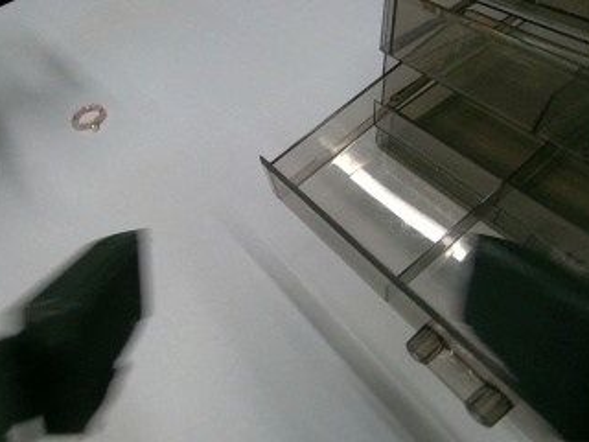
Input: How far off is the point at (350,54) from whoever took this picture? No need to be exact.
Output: It's 31 centimetres away.
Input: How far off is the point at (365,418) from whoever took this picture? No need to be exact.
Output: It's 17 centimetres away.
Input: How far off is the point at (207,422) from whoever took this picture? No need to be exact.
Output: It's 18 centimetres away.
